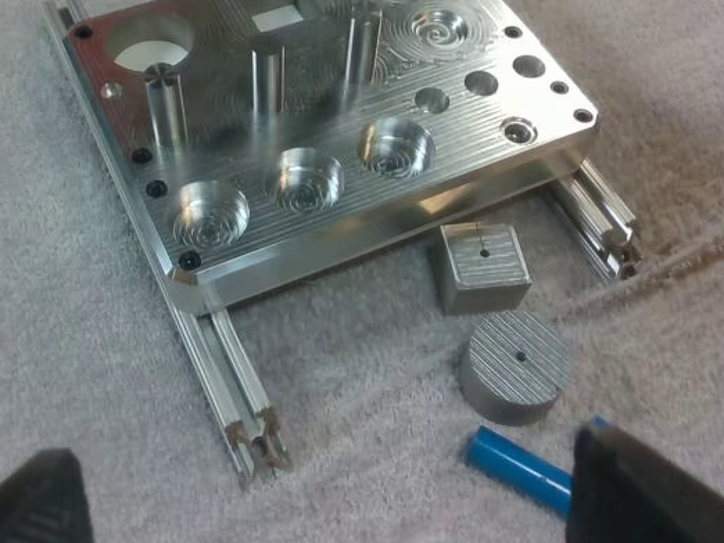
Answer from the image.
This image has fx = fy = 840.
Q: the round ribbed metal disc how wide
Give it in cm. A rough figure will do. Just the number.
A: 5
Q: Camera distance of the round ribbed metal disc, in cm? A rough figure will do. Just the number.
A: 39
